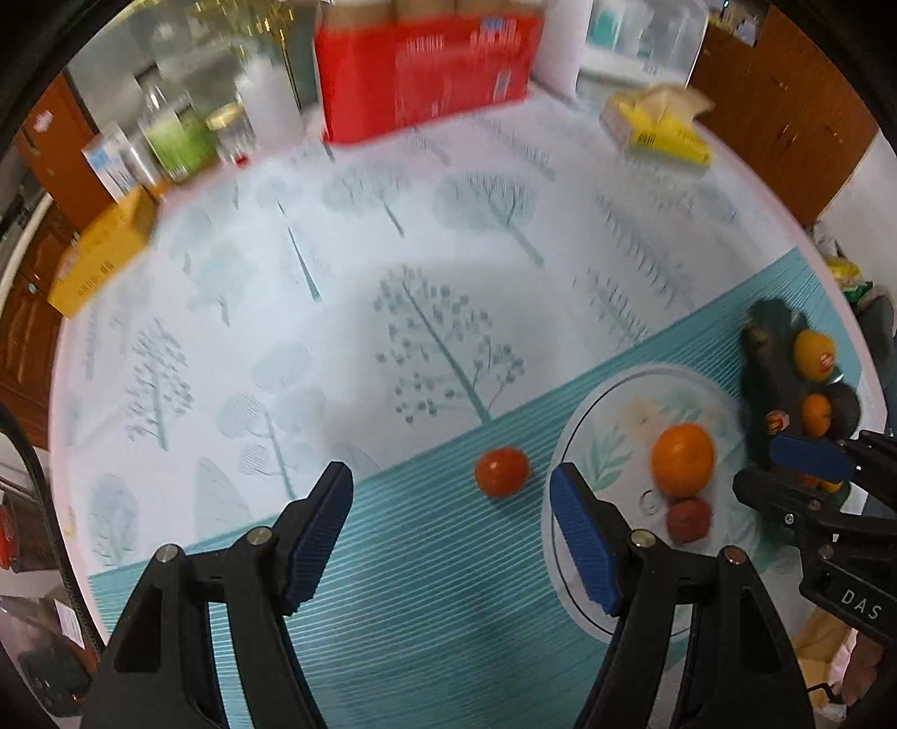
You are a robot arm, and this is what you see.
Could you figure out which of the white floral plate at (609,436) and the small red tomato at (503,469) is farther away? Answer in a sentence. Between the white floral plate at (609,436) and the small red tomato at (503,469), the object deeper in the scene is the white floral plate.
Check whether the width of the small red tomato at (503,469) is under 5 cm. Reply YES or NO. YES
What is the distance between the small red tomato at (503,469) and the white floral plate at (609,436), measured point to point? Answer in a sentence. The direct distance between the small red tomato at (503,469) and the white floral plate at (609,436) works out to 8.0 cm.
